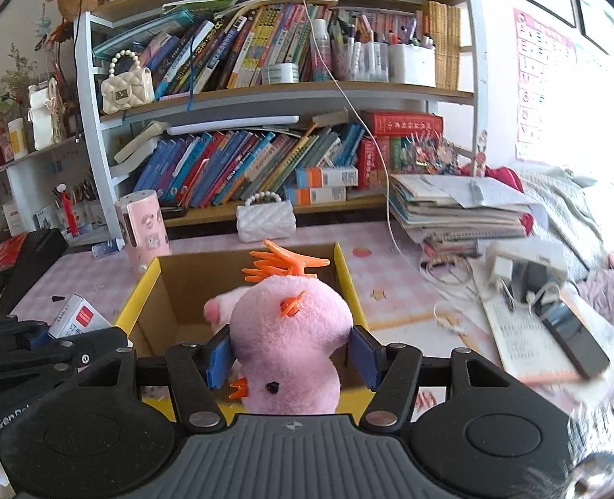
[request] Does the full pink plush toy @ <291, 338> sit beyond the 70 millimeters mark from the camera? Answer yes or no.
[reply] Yes.
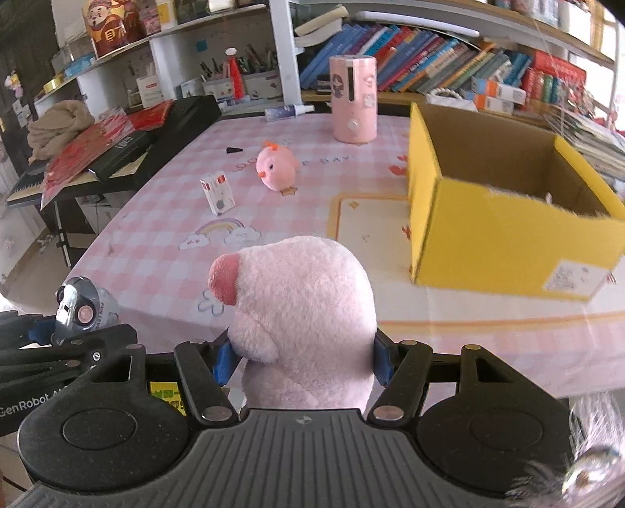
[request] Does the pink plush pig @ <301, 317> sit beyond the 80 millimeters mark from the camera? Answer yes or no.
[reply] Yes.
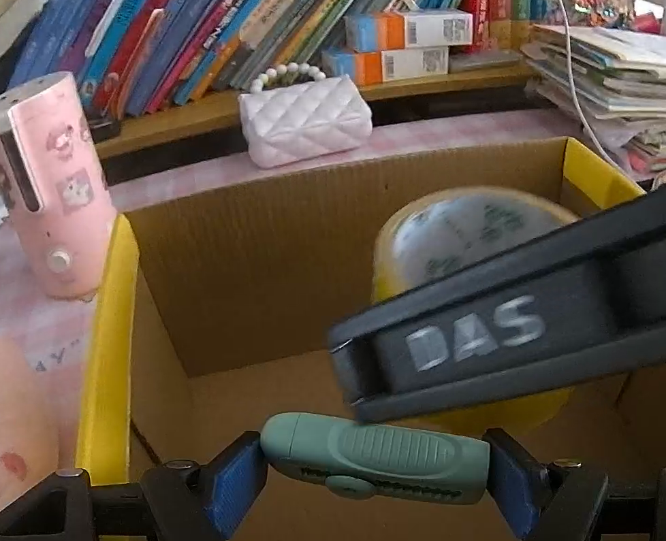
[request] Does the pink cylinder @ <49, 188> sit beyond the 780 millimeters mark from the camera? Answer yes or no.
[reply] No.
